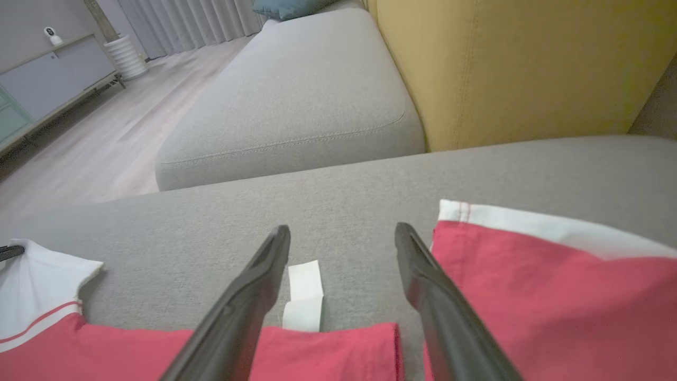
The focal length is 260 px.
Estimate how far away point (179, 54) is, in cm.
311.4
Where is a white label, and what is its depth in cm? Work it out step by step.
Position in the image: (303, 297)
Endpoints: (300, 330), (309, 262)
Apparent size = sqrt((309 - 300)^2 + (330 - 262)^2) = 69 px
Physical size ≈ 5.4 cm
Depth = focal length * physical size / apparent size = 260 * 5.4 / 69 = 20.3 cm
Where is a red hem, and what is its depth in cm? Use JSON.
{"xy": [317, 349], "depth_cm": 16.7}
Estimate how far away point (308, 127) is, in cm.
47.4
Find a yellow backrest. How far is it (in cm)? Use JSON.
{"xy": [529, 63], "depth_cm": 31.3}
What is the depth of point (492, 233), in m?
0.15
